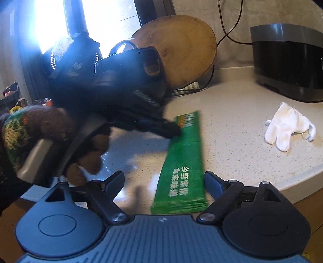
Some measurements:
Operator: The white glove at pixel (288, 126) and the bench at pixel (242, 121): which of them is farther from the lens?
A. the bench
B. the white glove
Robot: A
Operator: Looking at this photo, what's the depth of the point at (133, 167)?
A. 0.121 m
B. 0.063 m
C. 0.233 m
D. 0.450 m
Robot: C
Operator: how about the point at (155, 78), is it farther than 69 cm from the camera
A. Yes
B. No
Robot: B
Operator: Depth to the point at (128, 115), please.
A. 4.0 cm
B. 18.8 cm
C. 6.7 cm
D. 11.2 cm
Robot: B
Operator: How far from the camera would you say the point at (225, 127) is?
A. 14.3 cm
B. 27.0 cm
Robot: B
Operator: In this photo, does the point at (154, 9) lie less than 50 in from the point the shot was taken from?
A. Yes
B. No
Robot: A
